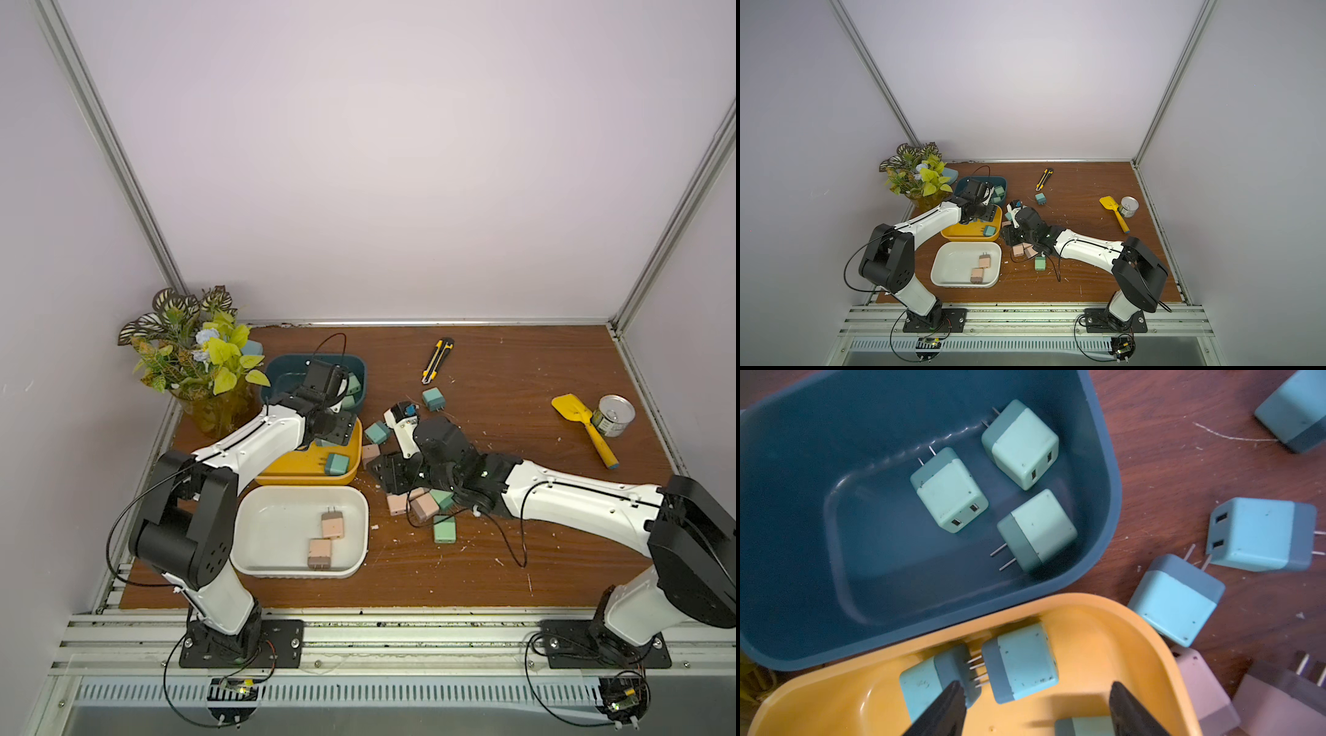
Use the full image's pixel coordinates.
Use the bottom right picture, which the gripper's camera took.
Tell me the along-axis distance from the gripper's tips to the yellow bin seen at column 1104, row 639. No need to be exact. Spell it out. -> five centimetres
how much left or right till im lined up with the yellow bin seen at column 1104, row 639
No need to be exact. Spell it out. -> right: five centimetres
